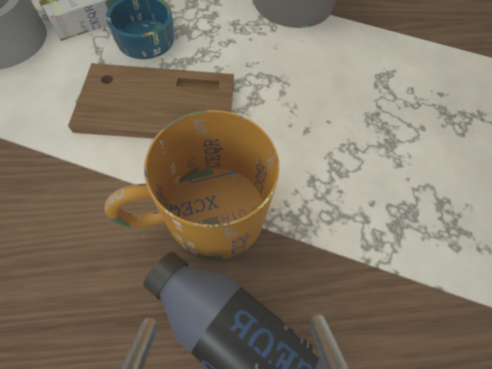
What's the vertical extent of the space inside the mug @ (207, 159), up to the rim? 75 millimetres.
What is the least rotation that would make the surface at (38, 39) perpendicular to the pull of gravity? 90 deg.
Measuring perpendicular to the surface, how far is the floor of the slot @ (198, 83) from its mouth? 6 millimetres.
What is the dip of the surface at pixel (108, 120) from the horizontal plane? 0 deg.
